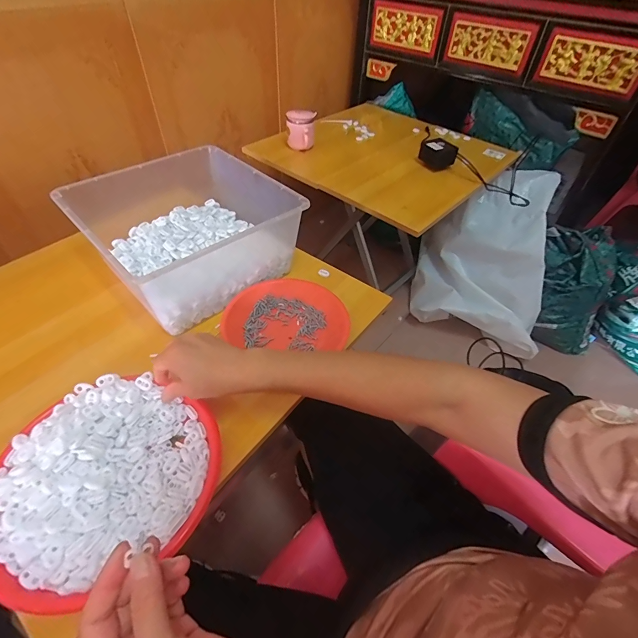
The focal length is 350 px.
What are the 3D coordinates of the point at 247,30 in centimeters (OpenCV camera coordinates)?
(-19.7, -79.7, 97.5)

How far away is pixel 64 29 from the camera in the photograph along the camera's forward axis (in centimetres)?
67.3

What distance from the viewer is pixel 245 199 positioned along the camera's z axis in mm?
692

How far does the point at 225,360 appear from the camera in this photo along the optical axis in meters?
0.37

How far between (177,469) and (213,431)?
0.06 metres

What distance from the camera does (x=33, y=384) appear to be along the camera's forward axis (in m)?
0.49

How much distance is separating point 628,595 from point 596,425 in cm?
9.7

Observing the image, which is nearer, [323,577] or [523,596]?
[523,596]

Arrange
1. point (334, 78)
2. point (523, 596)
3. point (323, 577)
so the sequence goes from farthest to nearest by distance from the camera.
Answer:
point (334, 78) > point (323, 577) > point (523, 596)

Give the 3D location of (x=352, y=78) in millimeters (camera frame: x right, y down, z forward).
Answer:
(121, -855, 1254)

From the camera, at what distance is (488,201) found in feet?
3.52

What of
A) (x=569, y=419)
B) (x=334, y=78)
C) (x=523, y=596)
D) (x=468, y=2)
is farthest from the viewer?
(x=334, y=78)

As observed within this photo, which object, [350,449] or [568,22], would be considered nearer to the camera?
[350,449]

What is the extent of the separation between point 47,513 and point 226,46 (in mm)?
1134

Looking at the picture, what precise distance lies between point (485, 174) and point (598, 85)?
308 millimetres

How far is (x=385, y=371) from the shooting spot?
1.132 ft

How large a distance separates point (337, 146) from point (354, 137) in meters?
0.06

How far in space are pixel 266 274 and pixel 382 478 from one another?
0.37 meters

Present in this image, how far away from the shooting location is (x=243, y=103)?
108.1 cm

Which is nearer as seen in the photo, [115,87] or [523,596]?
[523,596]

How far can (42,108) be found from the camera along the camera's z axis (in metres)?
0.72

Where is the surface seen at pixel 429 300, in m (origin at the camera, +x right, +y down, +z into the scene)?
(0.378, -0.063, 1.211)

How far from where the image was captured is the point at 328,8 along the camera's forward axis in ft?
3.58
